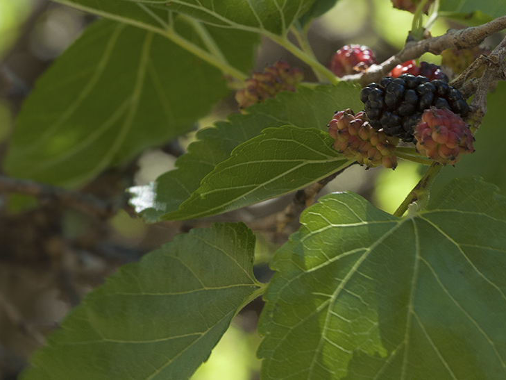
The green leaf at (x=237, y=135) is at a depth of 7 in.
